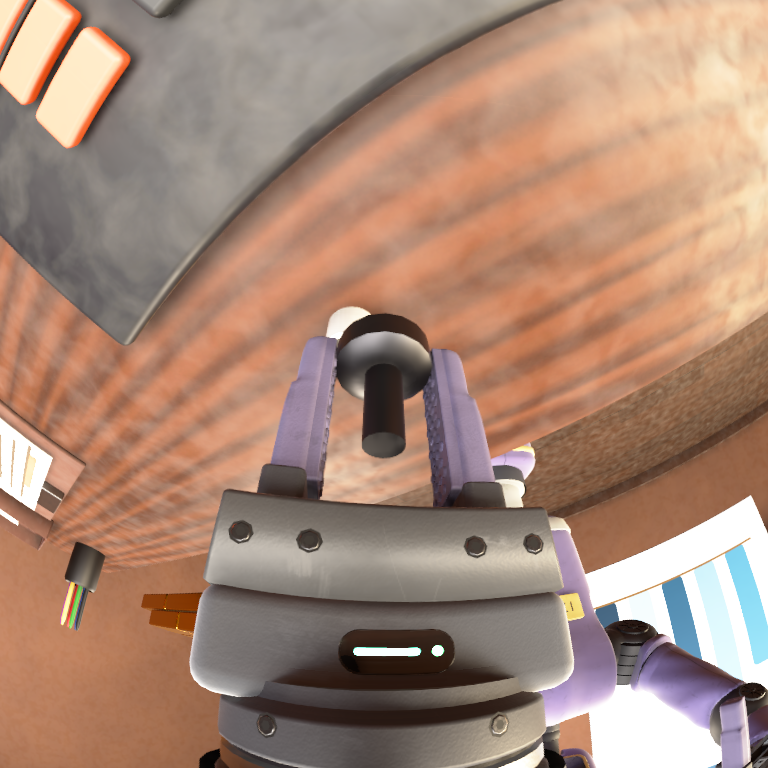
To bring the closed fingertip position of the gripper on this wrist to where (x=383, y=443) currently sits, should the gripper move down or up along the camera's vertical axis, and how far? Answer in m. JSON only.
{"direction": "down", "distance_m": 0.024}

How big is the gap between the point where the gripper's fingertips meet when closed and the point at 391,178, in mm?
130

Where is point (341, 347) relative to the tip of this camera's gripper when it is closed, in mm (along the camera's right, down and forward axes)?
(-13, -3, -15)

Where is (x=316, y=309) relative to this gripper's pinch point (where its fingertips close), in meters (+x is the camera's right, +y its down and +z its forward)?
(-0.048, -0.045, 0.130)

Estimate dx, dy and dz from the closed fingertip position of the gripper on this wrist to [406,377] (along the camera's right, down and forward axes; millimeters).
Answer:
(8, 6, -12)

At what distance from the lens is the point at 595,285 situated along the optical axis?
241 mm

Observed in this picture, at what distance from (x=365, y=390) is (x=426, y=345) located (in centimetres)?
2.5

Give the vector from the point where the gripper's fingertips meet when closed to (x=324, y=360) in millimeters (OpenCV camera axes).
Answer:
(-18, 1, -17)

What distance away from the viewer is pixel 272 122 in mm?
141

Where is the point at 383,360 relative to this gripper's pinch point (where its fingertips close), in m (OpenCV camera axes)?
(0.001, 0.001, -0.017)

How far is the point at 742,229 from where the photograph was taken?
18.7 centimetres

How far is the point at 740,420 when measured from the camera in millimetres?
1681

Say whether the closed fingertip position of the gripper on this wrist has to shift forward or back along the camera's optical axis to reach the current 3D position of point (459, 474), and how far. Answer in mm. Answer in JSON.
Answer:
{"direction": "back", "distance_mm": 40}

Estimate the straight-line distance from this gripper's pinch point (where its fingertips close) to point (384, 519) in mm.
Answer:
72

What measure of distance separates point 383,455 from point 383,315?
44 mm

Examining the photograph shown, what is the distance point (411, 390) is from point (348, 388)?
0.069 feet

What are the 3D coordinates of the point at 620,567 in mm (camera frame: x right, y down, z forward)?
(742, 576, 891)

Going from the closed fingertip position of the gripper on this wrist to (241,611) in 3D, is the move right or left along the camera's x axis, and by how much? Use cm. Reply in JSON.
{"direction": "left", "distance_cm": 2.3}

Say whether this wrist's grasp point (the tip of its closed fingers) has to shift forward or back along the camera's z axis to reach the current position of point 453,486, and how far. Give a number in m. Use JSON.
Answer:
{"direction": "back", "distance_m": 0.043}

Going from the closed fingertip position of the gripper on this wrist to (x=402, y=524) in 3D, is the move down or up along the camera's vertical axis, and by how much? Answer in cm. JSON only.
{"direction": "down", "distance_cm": 3.5}
